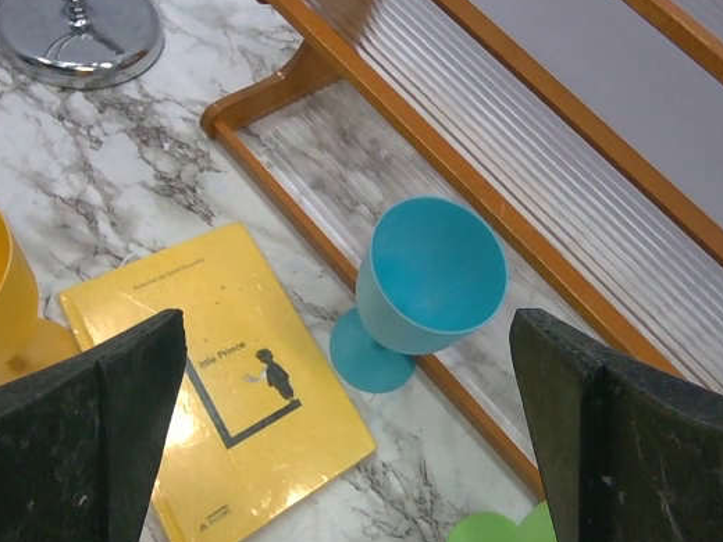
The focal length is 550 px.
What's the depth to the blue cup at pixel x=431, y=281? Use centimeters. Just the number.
36.8
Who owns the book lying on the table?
I can't tell from the photo who owns it.
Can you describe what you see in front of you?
Between my two dark gripper fingers I see a blue goblet-shaped cup by a wooden-framed rack with clear ribbed panels, with a book, part of a yellow cup, a shiny metal base and something green around it on the table.
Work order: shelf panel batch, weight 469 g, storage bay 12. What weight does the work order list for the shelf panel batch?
469 g
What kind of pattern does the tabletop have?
It has a marble-like pattern of dark grey veins on white.
